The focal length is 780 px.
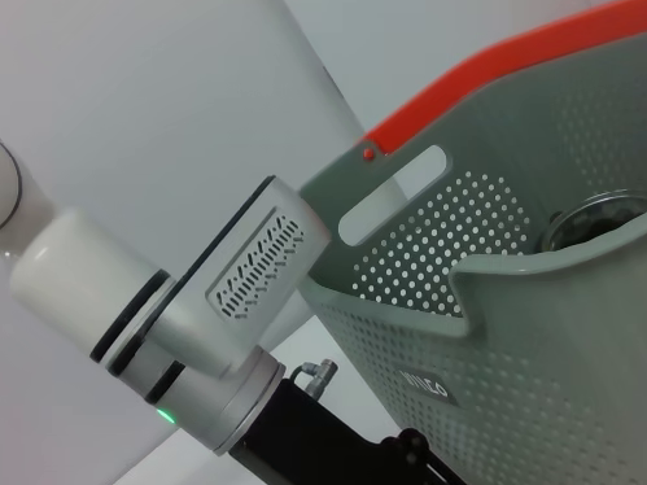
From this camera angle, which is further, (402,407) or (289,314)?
(289,314)

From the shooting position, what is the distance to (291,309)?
89.2cm

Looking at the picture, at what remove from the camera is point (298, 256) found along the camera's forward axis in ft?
1.292

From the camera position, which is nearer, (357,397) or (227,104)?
(357,397)

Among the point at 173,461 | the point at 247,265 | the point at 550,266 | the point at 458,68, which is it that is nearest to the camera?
the point at 550,266

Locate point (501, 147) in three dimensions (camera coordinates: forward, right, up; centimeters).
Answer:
(61.9, 13.9, 7.5)

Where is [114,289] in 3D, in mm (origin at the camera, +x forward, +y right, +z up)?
(373, -99, -23)

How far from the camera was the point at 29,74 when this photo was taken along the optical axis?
77.3 cm

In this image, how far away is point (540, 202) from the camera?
2.063ft

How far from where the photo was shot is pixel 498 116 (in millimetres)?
608

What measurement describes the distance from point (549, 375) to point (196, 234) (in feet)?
1.912

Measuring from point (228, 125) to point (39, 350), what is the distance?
1.001ft

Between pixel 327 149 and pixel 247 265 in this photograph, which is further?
pixel 327 149

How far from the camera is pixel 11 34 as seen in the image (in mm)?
765

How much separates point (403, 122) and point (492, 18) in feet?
0.426

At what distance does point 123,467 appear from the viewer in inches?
32.35

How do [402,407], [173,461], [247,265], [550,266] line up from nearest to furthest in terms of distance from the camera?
[550,266] < [247,265] < [402,407] < [173,461]

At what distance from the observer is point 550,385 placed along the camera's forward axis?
0.318 metres

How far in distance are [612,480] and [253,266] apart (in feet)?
0.600

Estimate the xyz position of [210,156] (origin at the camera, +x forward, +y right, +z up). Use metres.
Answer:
(0.849, -0.123, 0.094)

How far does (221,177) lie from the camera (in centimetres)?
85.5

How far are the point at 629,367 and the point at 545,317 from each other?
33 mm

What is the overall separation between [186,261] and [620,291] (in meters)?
0.631
